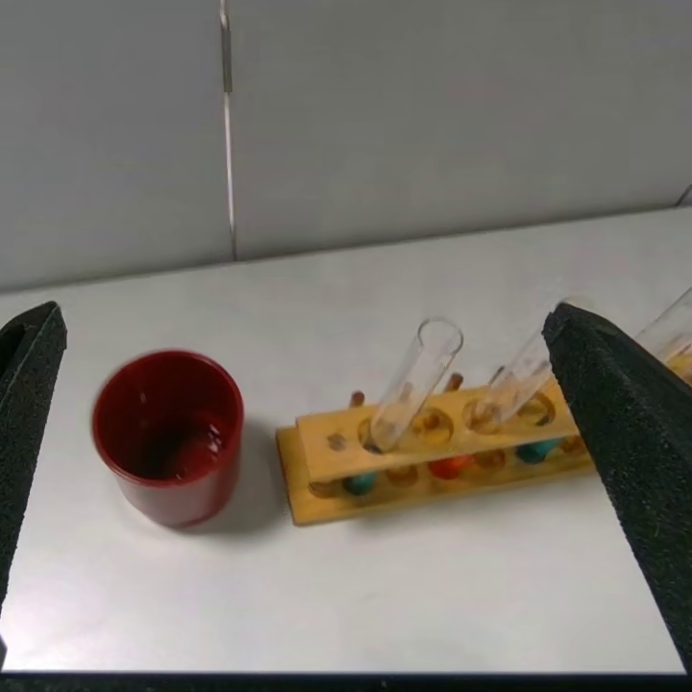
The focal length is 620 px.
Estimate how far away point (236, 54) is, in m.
0.37
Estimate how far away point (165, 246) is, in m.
0.49
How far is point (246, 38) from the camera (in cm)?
35.9
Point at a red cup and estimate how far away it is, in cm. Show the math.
Pixel: (168, 407)
Endpoints: (168, 351), (168, 525)
Size in pixels = 525 − 351 = 174 px
Actual size ≈ 10.4 cm
Depth = focal length × actual size ÷ size in pixels = 620 × 10.4 ÷ 174 = 37.1 cm
